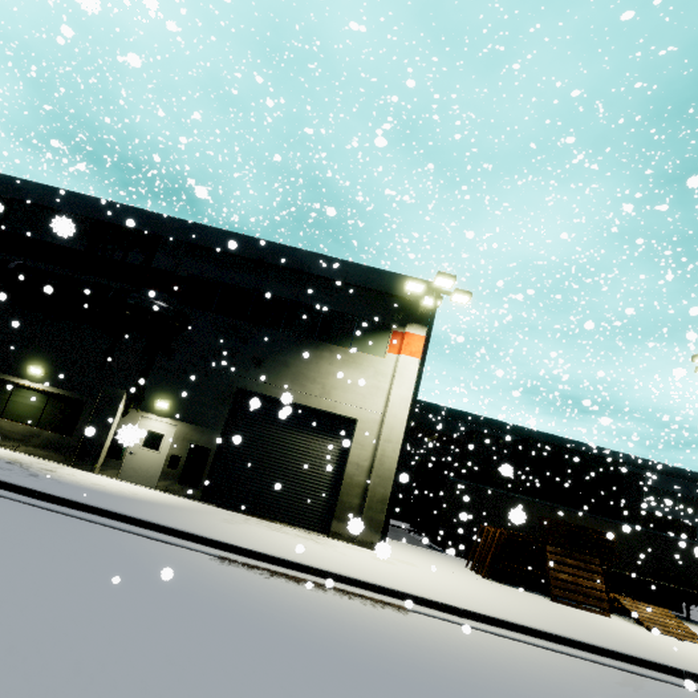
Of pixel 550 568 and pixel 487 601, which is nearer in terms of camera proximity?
pixel 487 601

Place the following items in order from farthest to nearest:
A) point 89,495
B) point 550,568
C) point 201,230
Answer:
point 201,230 > point 550,568 > point 89,495

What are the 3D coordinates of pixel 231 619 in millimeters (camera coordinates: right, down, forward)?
(-1677, 3847, 5760)

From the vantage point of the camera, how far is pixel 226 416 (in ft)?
54.0

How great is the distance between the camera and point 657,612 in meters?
14.4

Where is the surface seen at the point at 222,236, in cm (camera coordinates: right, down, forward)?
(-549, -477, 1842)

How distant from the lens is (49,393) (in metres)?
16.4

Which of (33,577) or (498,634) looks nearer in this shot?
(33,577)

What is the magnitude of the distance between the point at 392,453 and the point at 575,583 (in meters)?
7.55

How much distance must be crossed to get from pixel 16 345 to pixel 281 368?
35.3 feet

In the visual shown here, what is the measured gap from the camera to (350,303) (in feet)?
59.5

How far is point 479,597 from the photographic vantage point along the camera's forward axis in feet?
36.2

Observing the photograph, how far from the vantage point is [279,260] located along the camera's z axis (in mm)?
18253

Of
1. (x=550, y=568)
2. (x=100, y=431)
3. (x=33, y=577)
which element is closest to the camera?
(x=33, y=577)

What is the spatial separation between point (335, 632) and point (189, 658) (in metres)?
2.75

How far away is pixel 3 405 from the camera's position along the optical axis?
16170 millimetres

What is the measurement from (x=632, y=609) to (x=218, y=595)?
1469 centimetres

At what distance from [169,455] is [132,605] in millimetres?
11366

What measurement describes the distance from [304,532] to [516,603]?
6.77 m

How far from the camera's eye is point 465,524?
22009mm

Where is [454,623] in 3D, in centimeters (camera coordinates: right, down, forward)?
(223, 584, 877)

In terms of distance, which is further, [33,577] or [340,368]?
[340,368]

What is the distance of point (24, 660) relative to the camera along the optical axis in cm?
355
